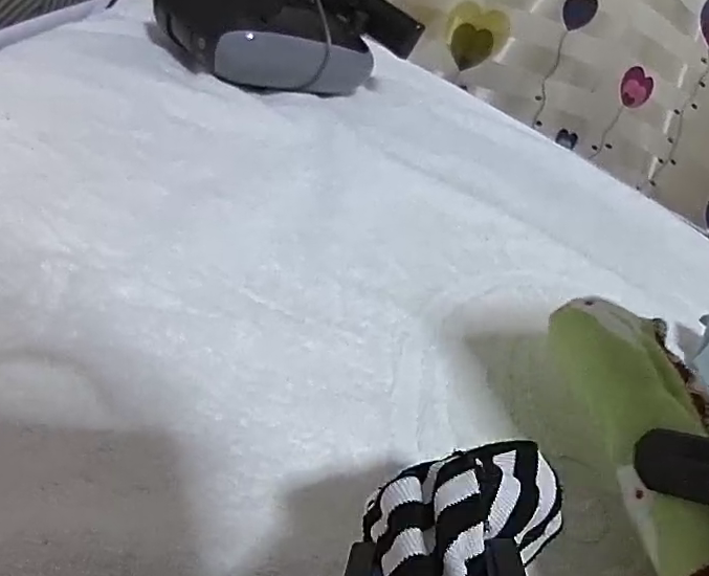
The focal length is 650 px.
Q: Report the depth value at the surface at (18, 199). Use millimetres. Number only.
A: 221
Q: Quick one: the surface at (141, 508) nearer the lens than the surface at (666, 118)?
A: yes
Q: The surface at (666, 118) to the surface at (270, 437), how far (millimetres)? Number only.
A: 700
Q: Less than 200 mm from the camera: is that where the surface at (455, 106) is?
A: no
